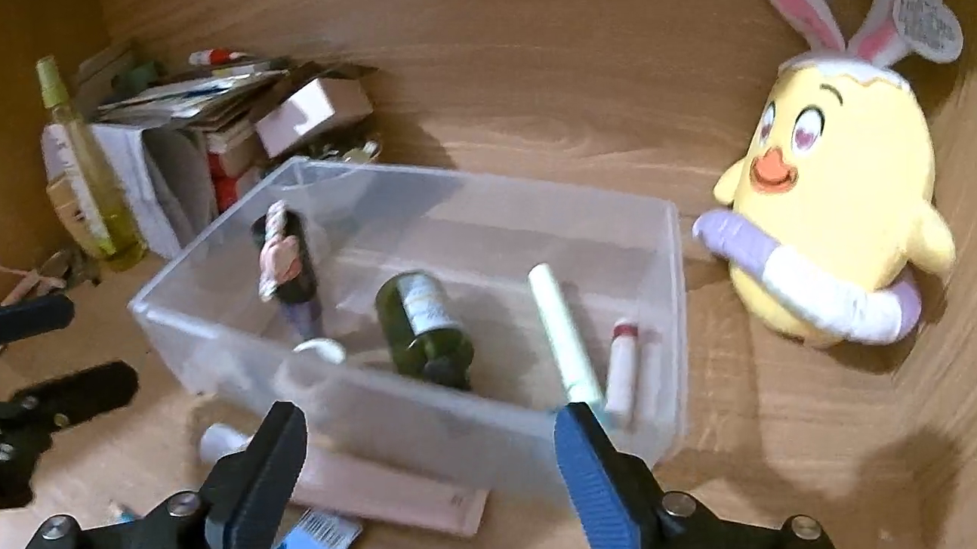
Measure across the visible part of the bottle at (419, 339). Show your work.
True span ≈ 3.7 cm
Endpoints: (390, 355), (455, 320)
Span in the image = √((455 - 390)² + (355 - 320)²) = 74 px
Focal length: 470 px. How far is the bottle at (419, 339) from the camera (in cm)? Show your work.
Distance = focal length · true span / span in the image = 470 · 3.7 / 74 = 23.5 cm
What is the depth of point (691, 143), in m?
0.309
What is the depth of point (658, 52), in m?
0.276
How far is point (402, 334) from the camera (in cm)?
22.9
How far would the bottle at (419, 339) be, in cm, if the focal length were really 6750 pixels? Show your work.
Distance = focal length · true span / span in the image = 6750 · 3.7 / 74 = 337.5 cm
